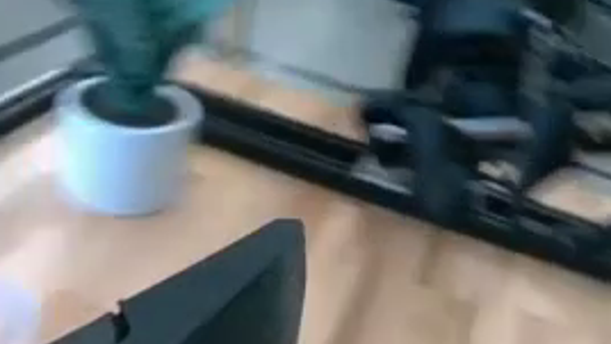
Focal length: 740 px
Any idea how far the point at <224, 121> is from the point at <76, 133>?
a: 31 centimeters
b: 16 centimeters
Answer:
b
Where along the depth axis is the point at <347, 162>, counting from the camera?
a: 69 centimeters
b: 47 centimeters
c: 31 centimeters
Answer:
a
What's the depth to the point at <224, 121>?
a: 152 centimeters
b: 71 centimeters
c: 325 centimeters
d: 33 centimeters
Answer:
b
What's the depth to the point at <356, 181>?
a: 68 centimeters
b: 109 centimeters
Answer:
a
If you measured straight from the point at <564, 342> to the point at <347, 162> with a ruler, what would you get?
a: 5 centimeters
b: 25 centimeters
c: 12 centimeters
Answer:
b
